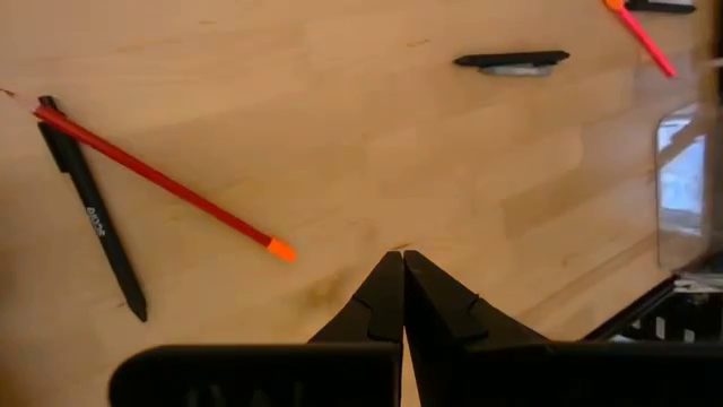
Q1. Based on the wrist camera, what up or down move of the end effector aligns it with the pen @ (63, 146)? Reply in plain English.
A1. 1.7 cm up in the tool frame.

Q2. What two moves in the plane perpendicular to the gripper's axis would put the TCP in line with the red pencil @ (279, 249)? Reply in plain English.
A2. The gripper should go 7.5 cm left and 6.8 cm down.

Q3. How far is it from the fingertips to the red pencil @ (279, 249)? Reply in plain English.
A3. Around 18.2 cm, I'd say.

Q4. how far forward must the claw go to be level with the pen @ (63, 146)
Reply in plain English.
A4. 11.1 cm ahead.

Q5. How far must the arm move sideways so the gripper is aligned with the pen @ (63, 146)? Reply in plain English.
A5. That's 18.4 cm left.

